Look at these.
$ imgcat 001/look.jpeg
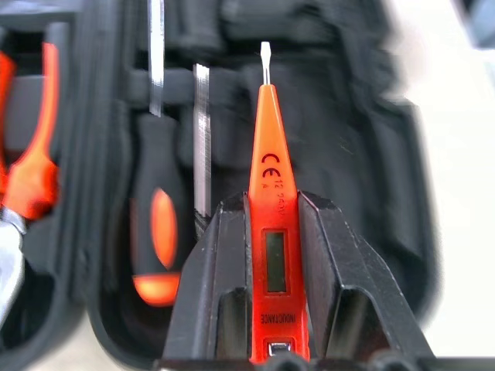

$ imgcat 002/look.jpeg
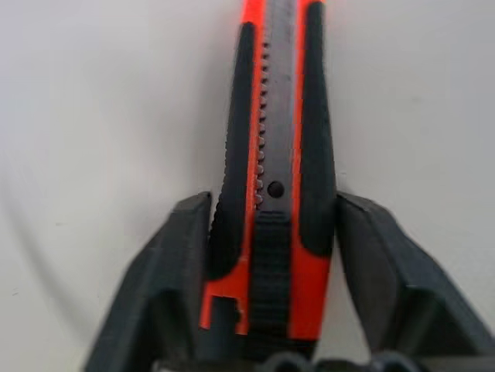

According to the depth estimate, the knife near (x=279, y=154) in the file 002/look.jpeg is 9.3cm from the camera.
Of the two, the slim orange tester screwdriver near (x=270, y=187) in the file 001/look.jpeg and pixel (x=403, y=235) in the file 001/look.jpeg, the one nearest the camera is the slim orange tester screwdriver near (x=270, y=187) in the file 001/look.jpeg.
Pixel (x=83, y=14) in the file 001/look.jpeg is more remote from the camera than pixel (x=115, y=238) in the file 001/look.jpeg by 3.1cm.
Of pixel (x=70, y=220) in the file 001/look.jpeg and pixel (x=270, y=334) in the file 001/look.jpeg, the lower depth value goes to pixel (x=270, y=334) in the file 001/look.jpeg.
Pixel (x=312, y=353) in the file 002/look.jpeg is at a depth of 8.4cm.
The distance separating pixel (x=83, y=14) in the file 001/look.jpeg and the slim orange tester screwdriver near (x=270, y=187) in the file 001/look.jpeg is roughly 14.7cm.
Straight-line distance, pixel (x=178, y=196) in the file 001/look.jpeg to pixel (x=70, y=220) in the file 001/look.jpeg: 4.5cm.
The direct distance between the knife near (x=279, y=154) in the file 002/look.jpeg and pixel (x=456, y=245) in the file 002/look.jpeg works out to 5.9cm.
